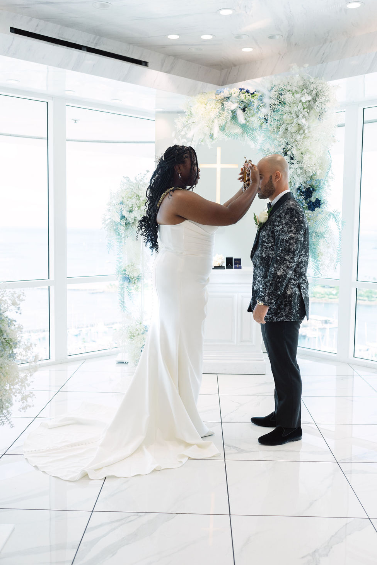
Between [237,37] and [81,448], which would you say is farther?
[237,37]

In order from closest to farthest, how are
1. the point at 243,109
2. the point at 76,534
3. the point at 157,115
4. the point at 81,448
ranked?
the point at 76,534 → the point at 81,448 → the point at 243,109 → the point at 157,115

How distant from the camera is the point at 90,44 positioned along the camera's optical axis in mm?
4437

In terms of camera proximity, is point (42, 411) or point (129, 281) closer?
point (42, 411)

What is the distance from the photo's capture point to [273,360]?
328 centimetres

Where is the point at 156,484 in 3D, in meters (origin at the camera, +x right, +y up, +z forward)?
(-0.17, -1.10, 2.69)

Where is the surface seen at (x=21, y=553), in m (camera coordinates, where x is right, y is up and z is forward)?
(-0.71, -1.16, 2.10)

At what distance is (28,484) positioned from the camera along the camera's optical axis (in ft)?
8.83

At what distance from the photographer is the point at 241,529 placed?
229 centimetres

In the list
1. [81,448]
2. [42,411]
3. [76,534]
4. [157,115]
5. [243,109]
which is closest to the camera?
[76,534]

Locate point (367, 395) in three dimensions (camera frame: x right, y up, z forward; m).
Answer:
(1.58, -1.00, 4.38)

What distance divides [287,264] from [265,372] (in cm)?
210

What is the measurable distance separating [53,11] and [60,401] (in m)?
3.15

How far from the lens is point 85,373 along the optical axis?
495 cm

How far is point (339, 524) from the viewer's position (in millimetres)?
2343

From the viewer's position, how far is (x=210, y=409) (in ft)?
12.9

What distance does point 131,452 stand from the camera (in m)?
2.94

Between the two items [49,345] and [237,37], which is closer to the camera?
[237,37]

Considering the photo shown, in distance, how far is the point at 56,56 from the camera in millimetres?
4155

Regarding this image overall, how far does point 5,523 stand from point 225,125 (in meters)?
3.77

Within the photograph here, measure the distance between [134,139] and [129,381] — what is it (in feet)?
9.57

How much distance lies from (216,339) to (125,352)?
36.7 inches

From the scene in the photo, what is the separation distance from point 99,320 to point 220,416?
2.48m
